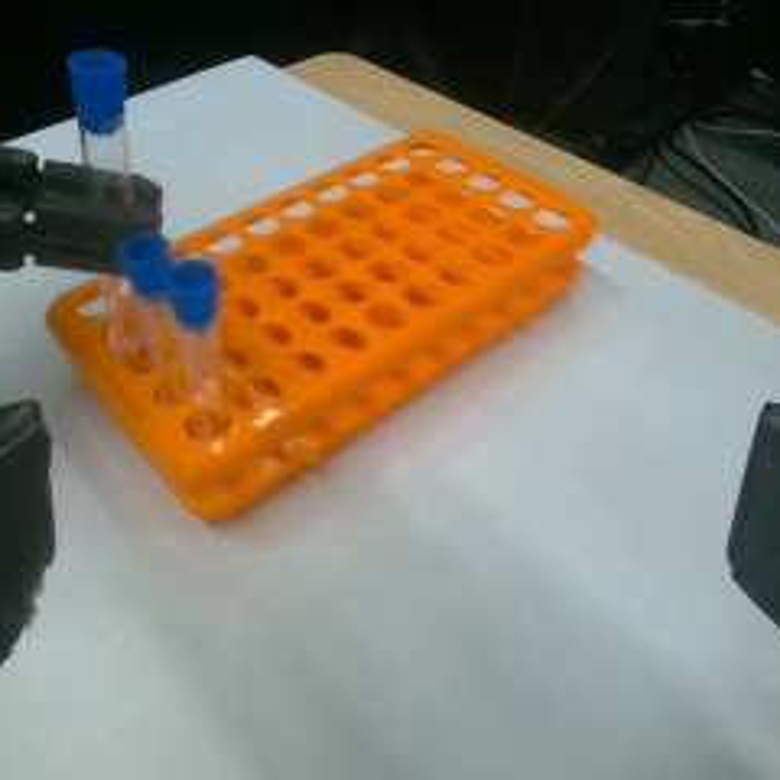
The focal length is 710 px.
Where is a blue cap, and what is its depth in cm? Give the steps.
Location: (190, 271)
Edge pixels: (195, 258), (195, 329)
Size in pixels = 329 - 258 = 71 px
Real size ≈ 2.2 cm
Depth = focal length * real size / size in pixels = 710 * 2.2 / 71 = 22.0 cm
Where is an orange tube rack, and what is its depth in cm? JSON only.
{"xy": [401, 255], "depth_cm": 32.9}
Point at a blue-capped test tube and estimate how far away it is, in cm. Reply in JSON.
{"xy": [144, 251], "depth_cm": 22.8}
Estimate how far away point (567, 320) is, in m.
0.365
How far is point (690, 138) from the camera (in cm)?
173.2
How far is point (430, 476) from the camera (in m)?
0.302
